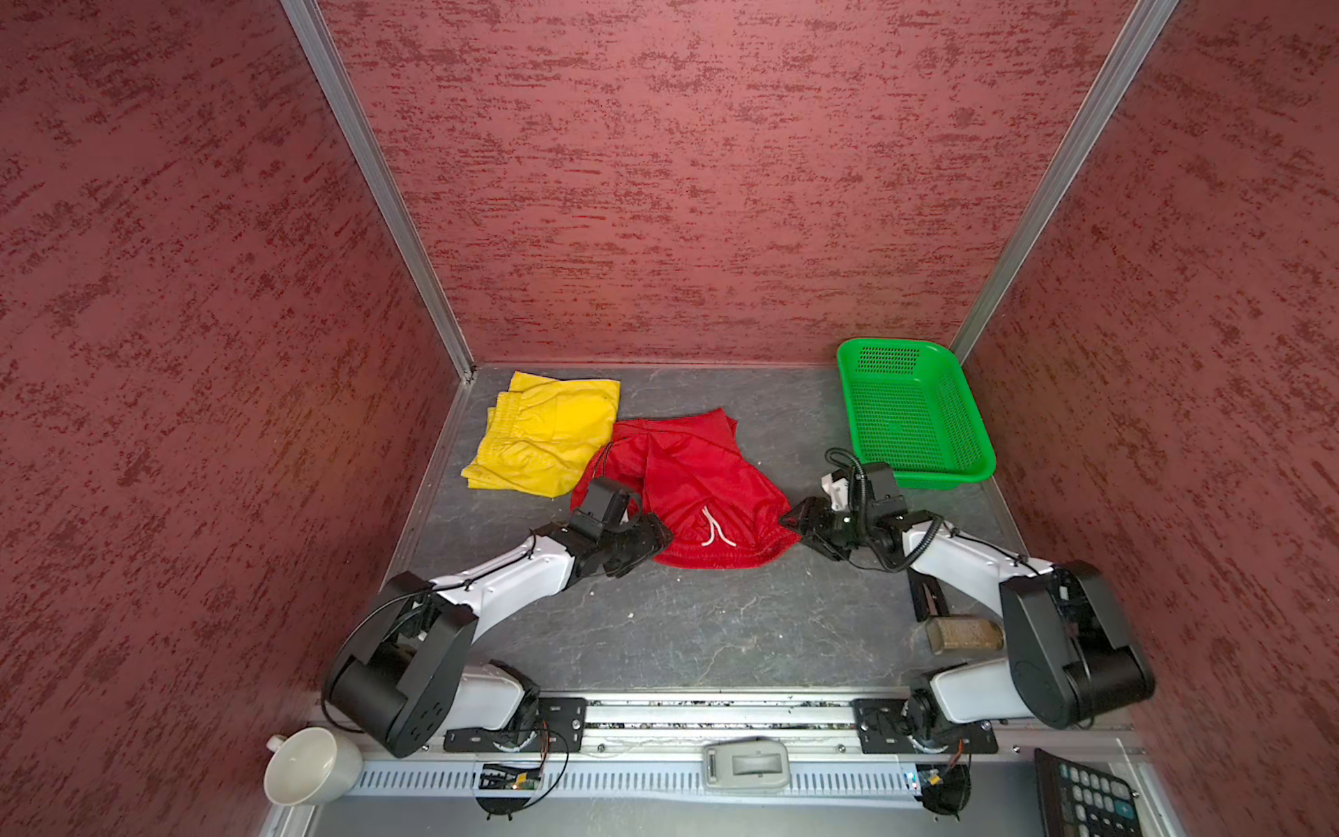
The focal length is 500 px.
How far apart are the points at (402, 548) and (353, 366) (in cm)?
36.8
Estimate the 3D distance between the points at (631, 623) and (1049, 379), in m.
0.879
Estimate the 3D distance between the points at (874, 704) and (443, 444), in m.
0.993
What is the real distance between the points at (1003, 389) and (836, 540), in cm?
57.3
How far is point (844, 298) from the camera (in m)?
1.112
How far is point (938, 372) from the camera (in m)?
1.175
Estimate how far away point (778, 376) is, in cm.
123.0
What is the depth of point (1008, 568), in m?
0.503
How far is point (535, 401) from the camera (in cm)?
110.4
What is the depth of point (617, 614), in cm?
86.0
